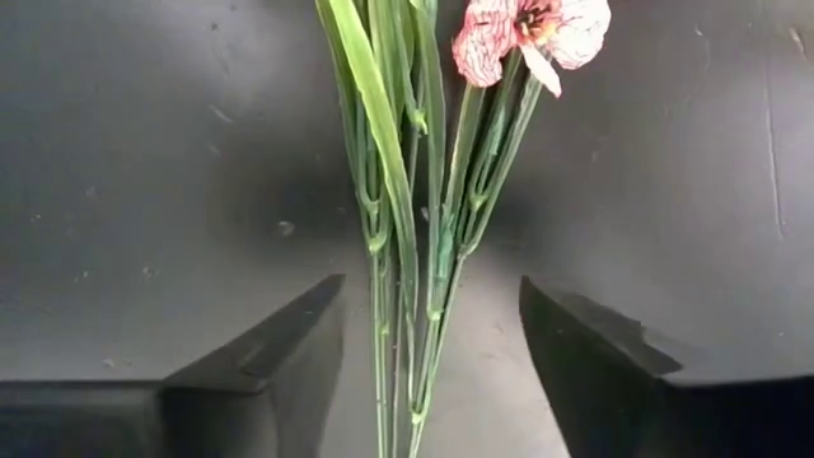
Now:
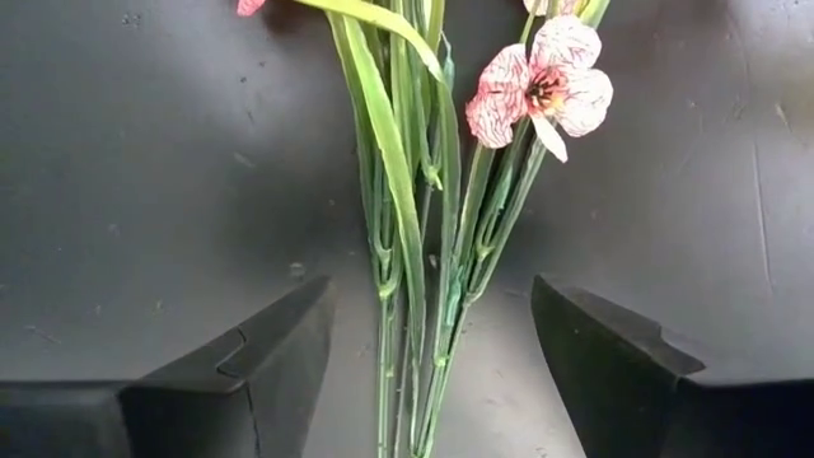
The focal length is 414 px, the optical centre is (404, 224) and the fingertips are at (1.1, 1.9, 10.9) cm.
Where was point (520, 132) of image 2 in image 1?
[511, 70]
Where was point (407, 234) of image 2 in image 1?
[394, 185]
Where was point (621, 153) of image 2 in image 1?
[620, 87]
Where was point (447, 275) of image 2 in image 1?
[436, 225]
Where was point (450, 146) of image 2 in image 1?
[434, 85]
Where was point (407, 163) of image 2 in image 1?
[391, 107]
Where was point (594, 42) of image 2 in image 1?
out of view
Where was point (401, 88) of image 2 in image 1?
[380, 23]
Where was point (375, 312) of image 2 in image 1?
[366, 267]
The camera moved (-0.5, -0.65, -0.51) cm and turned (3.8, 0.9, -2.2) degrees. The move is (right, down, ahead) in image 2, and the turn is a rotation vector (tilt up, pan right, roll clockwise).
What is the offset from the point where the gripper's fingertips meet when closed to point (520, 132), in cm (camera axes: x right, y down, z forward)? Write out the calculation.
Same point in image 1: (511, 70)
Lens distortion: small
With the camera's turn undone = (511, 70) rotated by (-3.8, -0.9, 2.2) degrees = (507, 105)
Disparity in y = 105 - 132 = -27 px
Pixels from centre = 105 - 224 = -119 px
Depth = (focal length · move down - pixels from centre · move ahead) / disparity = (414 · (-0.65) - (-119) · (-0.51)) / (-27) = (-269.1 - 60.69) / (-27) = -329.79 / (-27) = 12.2 cm
Right of the camera = (x - centre x) · depth / focal length = (520 - 404) · 12.2 / 414 = 3.4 cm
Down from the camera = (y - centre y) · depth / focal length = (132 - 224) · 12.2 / 414 = -2.7 cm
Offset = (right, down, depth) - fingertips = (3.4, -2.7, 12.2) - (1.1, 1.9, 10.9) = (2.3, -4.6, 1.3) cm
Between the fingers? no
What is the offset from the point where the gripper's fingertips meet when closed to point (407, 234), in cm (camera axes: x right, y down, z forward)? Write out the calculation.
Same point in image 1: (394, 185)
Lens distortion: small
With the camera's turn undone = (394, 185) rotated by (-3.8, -0.9, 2.2) degrees = (389, 212)
Disparity in y = 212 - 234 = -22 px
Pixels from centre = 212 - 224 = -12 px
Depth = (focal length · move down - pixels from centre · move ahead) / disparity = (414 · (-0.65) - (-12) · (-0.51)) / (-22) = (-269.1 - 6.12) / (-22) = -275.22 / (-22) = 12.5 cm
Right of the camera = (x - centre x) · depth / focal length = (407 - 404) · 12.5 / 414 = 0.1 cm
Down from the camera = (y - centre y) · depth / focal length = (234 - 224) · 12.5 / 414 = 0.3 cm
Offset = (right, down, depth) - fingertips = (0.1, 0.3, 12.5) - (1.1, 1.9, 10.9) = (-1.0, -1.6, 1.6) cm
Between the fingers? no
